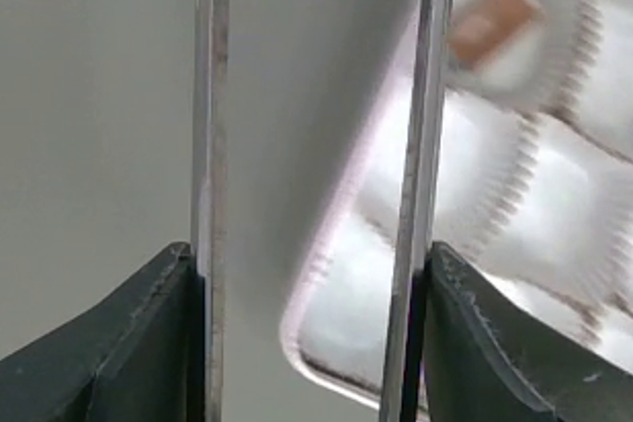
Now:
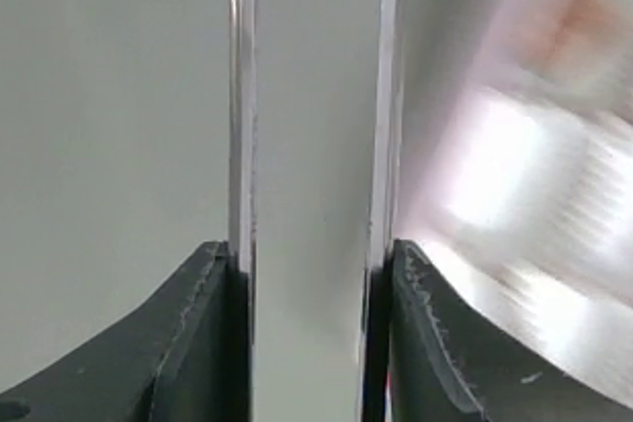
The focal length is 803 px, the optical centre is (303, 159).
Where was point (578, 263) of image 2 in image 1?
[512, 255]
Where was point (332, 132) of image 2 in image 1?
[281, 125]
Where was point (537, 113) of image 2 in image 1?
[469, 108]
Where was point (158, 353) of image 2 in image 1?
on the gripper
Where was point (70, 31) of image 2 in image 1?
[39, 27]
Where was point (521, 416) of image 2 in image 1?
on the gripper
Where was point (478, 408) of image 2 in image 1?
on the gripper
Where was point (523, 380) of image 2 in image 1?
on the gripper
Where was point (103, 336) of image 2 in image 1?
on the gripper
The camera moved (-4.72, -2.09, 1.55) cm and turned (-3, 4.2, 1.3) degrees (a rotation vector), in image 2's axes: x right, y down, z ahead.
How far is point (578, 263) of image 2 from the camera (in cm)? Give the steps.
Same point in image 1: (512, 255)
Lens distortion: small
With the camera's turn undone = (512, 255) rotated by (3, -4.2, -1.3) degrees = (451, 207)
Parallax in x = 451 - 578 = -127 px
Pixels from centre = 451 - 303 = 148 px
Depth = (focal length · move right - pixels from centre · move ahead) / parallax = (803 · (-4.72) - 148 · 1.55) / (-127) = (-3790.16 - 229.4) / (-127) = -4019.56 / (-127) = 31.7 cm
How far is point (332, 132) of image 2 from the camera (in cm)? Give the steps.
Same point in image 1: (281, 125)
Lens distortion: small
With the camera's turn undone = (281, 125) rotated by (3, -4.2, -1.3) degrees = (220, 84)
Parallax in x = 220 - 332 = -112 px
Pixels from centre = 220 - 303 = -83 px
Depth = (focal length · move right - pixels from centre · move ahead) / parallax = (803 · (-4.72) - (-83) · 1.55) / (-112) = (-3790.16 - (-128.65)) / (-112) = -3661.51 / (-112) = 32.7 cm
